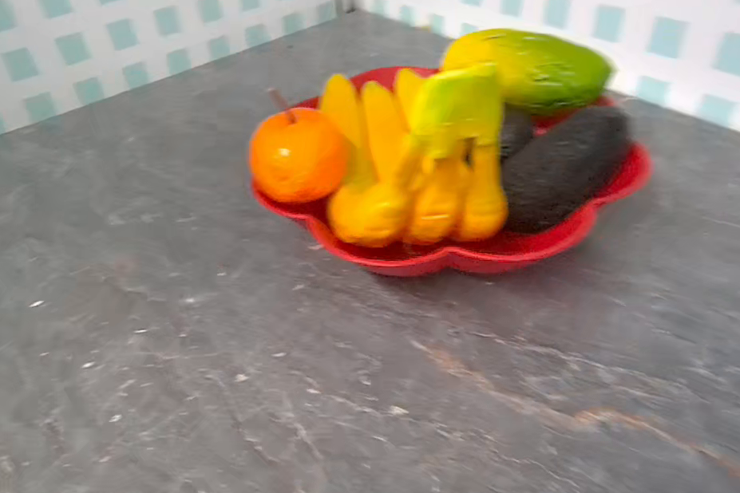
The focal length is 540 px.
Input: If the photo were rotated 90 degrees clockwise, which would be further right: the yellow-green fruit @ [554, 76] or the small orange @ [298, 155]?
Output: the yellow-green fruit
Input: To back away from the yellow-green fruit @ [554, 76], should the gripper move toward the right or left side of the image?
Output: left
